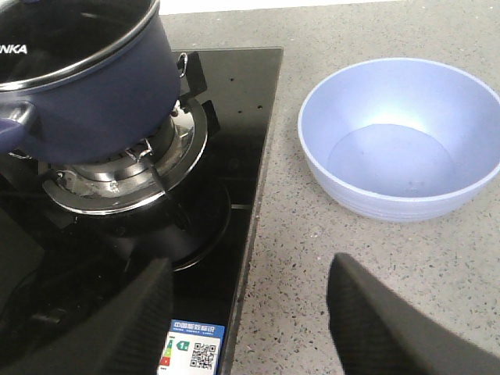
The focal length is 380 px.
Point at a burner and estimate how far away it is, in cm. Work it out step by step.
Location: (123, 183)
Opposite edges: (55, 200), (207, 135)
Size in pixels = √((207 − 55)² + (200 − 135)²) = 165 px
Physical size ≈ 15.9 cm
Distance from the camera = focal length × physical size ÷ size in pixels = 380 × 15.9 ÷ 165 = 36.6 cm
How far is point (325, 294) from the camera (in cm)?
28.8
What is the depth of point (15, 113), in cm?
25.5
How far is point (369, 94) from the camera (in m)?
0.34
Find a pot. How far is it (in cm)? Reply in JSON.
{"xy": [91, 82], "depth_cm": 26.1}
